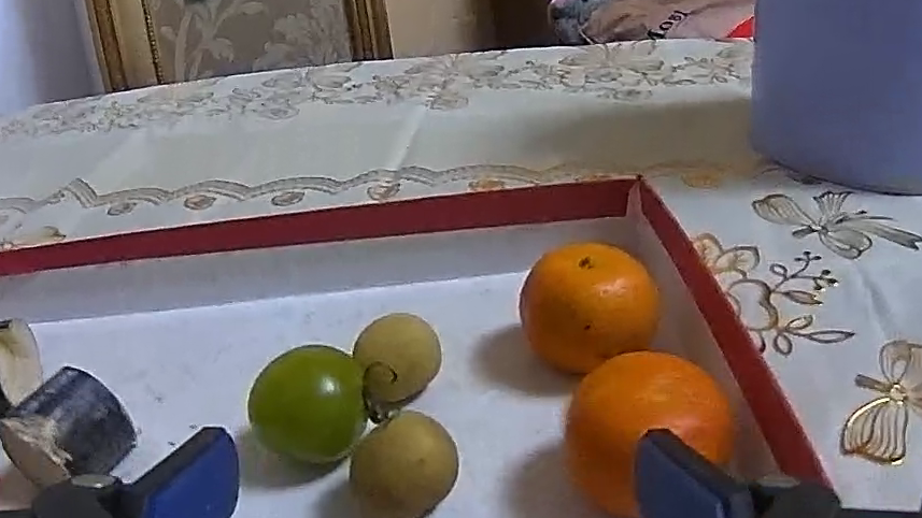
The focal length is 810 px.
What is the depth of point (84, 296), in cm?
31.3
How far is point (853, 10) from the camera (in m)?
0.327
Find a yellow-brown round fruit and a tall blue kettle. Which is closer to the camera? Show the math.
Yellow-brown round fruit: pixel (407, 464), depth ≈ 19.0 cm
Tall blue kettle: pixel (897, 28), depth ≈ 31.7 cm
Compare the depths: 19.0 < 31.7
Answer: yellow-brown round fruit
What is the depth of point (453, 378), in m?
0.255
